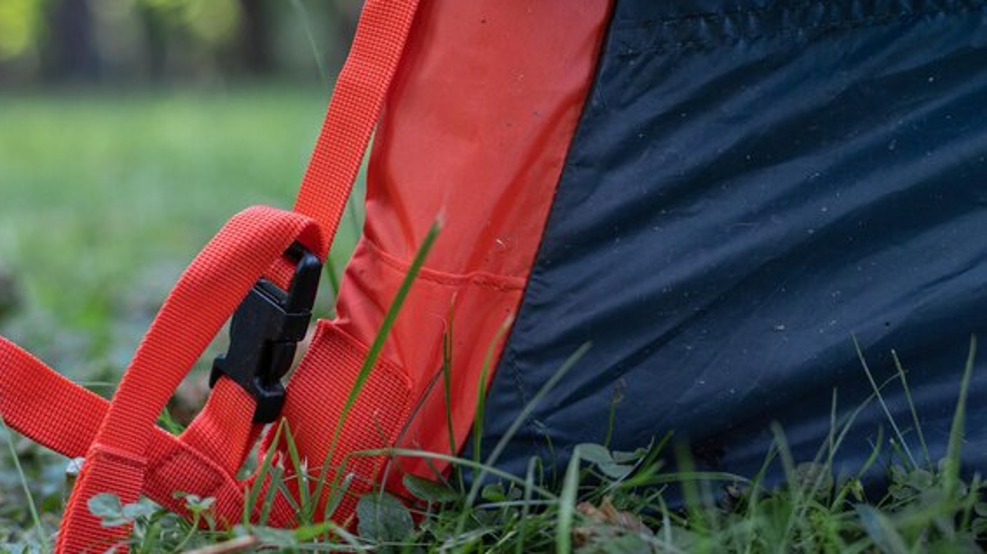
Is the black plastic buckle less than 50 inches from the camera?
yes

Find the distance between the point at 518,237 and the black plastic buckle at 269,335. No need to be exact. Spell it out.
four inches

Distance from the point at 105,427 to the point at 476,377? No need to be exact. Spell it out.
five inches

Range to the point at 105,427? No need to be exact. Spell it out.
twenty-eight inches

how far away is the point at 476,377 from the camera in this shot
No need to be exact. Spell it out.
twenty-nine inches

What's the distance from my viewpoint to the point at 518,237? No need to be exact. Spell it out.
twenty-nine inches

